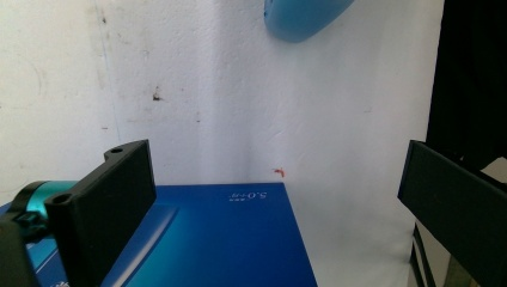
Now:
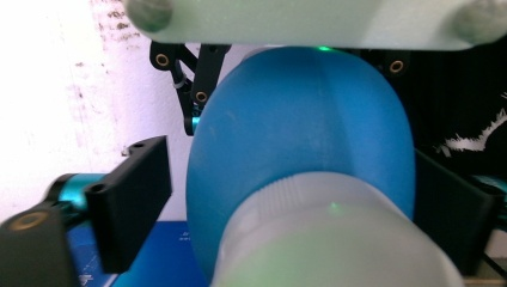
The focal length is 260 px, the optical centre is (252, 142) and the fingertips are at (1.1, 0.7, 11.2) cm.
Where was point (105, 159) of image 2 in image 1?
[133, 105]
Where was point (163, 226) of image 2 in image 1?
[200, 189]
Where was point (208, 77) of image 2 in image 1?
out of view
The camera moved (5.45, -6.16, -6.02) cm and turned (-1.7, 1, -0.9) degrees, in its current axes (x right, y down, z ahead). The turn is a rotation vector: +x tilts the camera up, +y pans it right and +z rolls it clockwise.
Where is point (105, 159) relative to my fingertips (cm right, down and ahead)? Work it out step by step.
In image 1: (133, 105)
Lens distortion: small
Without the rotation = (133, 105) rotated by (1.7, -1, 0.9) degrees = (128, 95)
Shift in y = 95 − 159 = -64 px
Pixels from centre = 95 − 142 = -47 px
Depth = (focal length × move down − pixels from centre × move ahead) ÷ shift = (260 × (-6.16) − (-47) × (-6.02)) ÷ (-64) = (-1601.6 − 282.94) ÷ (-64) = -1884.54 ÷ (-64) = 29.4 cm
Right of the camera = (x − centre x) × depth ÷ focal length = (105 − 252) × 29.4 ÷ 260 = -16.6 cm
Down from the camera = (y − centre y) × depth ÷ focal length = (159 − 142) × 29.4 ÷ 260 = 1.9 cm
From the fingertips = (right, down, depth) − fingertips = (-16.6, 1.9, 29.4) − (1.1, 0.7, 11.2) = (-17.7, 1.2, 18.2) cm
Between the fingers? no
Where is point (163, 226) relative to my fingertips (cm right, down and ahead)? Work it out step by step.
In image 1: (200, 189)
Lens distortion: small
Without the rotation = (200, 189) rotated by (1.7, -1, 0.9) degrees = (195, 180)
Shift in y = 180 − 226 = -46 px
Pixels from centre = 180 − 142 = 38 px
Depth = (focal length × move down − pixels from centre × move ahead) ÷ shift = (260 × (-6.16) − 38 × (-6.02)) ÷ (-46) = (-1601.6 − (-228.76)) ÷ (-46) = -1372.84 ÷ (-46) = 29.8 cm
Right of the camera = (x − centre x) × depth ÷ focal length = (163 − 252) × 29.8 ÷ 260 = -10.2 cm
Down from the camera = (y − centre y) × depth ÷ focal length = (226 − 142) × 29.8 ÷ 260 = 9.6 cm
From the fingertips = (right, down, depth) − fingertips = (-10.2, 9.6, 29.8) − (1.1, 0.7, 11.2) = (-11.3, 8.9, 18.6) cm
Between the fingers? no
